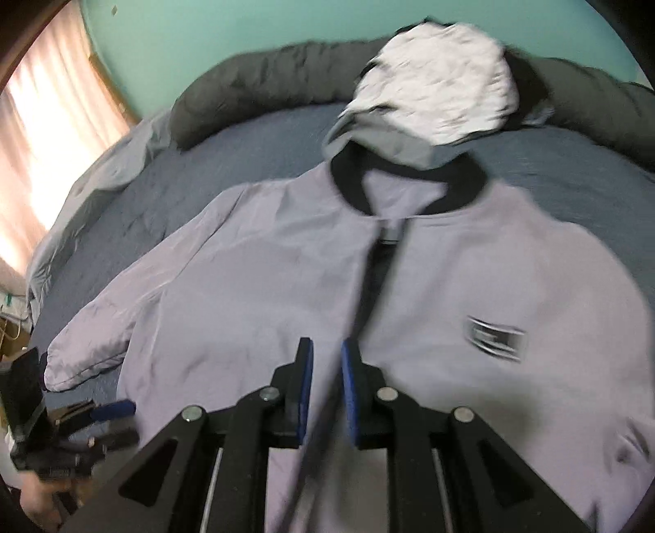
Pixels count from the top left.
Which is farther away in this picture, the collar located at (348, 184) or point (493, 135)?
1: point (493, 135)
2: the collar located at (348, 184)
1
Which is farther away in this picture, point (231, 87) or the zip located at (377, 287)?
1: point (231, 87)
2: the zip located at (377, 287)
1
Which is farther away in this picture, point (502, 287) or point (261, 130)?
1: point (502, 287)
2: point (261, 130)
2
